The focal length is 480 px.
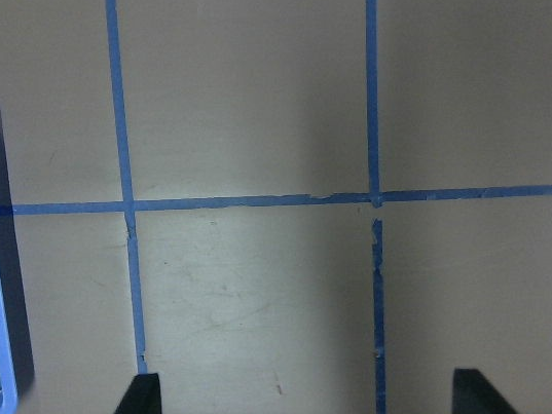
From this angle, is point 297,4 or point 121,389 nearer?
point 297,4

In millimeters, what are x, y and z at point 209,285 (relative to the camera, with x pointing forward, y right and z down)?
(472, -66, 78)

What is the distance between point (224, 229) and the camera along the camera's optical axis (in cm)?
46.5

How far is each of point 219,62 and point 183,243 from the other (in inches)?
6.98

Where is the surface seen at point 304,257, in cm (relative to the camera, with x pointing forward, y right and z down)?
(46.9, 2.8, 5.0)

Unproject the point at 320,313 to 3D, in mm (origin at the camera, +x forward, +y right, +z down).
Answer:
(476, 44, 107)

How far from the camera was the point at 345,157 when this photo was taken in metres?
0.457

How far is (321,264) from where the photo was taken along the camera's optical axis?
18.49 inches

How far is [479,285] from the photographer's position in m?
0.473

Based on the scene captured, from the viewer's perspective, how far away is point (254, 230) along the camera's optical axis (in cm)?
46.5

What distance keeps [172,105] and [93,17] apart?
0.352 ft

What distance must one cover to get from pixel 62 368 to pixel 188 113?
11.42 inches

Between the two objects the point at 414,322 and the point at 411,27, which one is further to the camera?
the point at 414,322

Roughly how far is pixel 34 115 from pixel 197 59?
0.166 metres

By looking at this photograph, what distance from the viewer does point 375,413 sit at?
489mm

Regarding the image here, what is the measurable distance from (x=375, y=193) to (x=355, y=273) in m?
0.081

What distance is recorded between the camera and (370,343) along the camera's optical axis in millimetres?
480

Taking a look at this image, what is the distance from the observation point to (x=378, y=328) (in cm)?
47.8

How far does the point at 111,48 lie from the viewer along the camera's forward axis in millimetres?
443

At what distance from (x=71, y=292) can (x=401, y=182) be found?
1.124 ft
